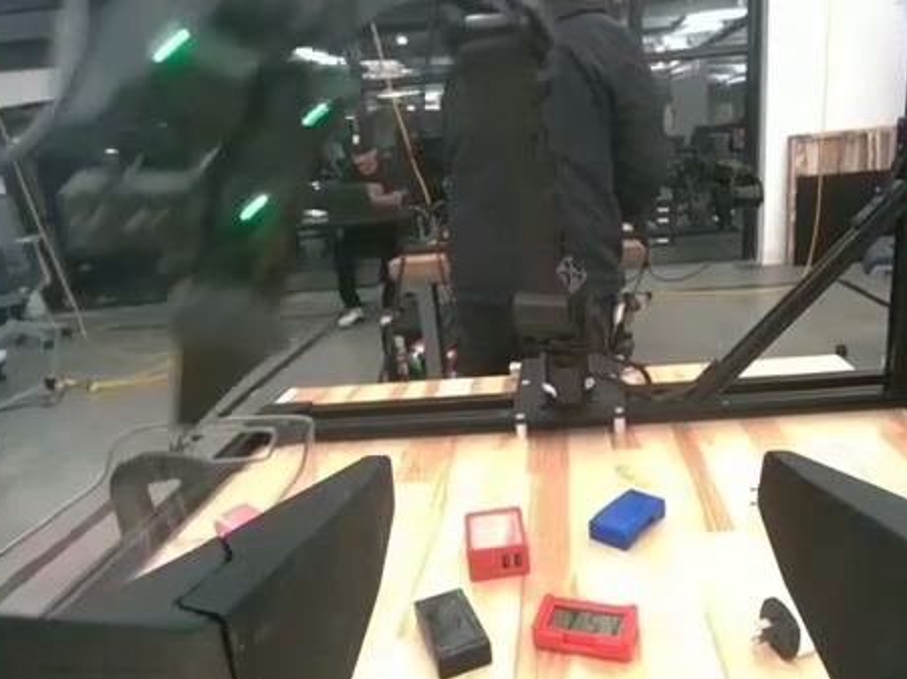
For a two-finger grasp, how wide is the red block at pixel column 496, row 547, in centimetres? 4.7 centimetres
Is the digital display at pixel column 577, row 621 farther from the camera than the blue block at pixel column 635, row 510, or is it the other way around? the blue block
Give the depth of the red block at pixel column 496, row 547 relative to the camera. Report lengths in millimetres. 488 millimetres
